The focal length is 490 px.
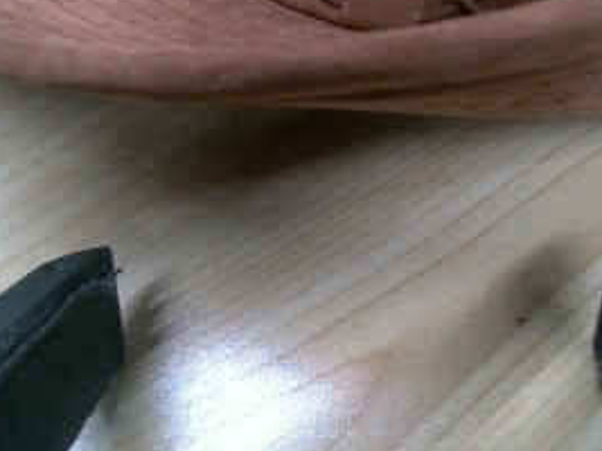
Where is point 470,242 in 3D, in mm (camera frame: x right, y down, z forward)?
(34, 3, 98)

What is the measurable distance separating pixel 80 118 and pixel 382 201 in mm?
73

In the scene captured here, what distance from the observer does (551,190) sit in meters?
0.103

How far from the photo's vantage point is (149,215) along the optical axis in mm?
102

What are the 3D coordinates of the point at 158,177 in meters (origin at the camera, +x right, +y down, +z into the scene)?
(-0.031, -0.011, 0.107)

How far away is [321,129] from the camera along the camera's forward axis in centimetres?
11.2

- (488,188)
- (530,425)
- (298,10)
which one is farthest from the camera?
(298,10)

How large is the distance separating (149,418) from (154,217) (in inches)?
1.57

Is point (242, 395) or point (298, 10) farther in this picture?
point (298, 10)

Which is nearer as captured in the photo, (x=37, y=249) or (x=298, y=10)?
(x=37, y=249)

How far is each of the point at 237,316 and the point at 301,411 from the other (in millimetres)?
21

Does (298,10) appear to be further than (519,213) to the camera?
Yes

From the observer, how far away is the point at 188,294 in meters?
0.094

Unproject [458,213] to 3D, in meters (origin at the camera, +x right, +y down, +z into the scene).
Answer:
(0.033, -0.003, 0.101)

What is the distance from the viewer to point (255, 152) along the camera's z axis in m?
0.110

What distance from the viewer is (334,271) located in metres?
0.096

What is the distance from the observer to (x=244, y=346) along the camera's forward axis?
0.089m

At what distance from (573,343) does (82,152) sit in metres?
0.109

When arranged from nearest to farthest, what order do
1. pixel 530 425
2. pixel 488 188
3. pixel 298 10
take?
pixel 530 425
pixel 488 188
pixel 298 10

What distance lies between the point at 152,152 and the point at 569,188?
3.59 inches

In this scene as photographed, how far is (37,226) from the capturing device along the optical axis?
0.102 m

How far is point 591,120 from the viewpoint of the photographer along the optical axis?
111mm

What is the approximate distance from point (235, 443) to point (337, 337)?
25 millimetres
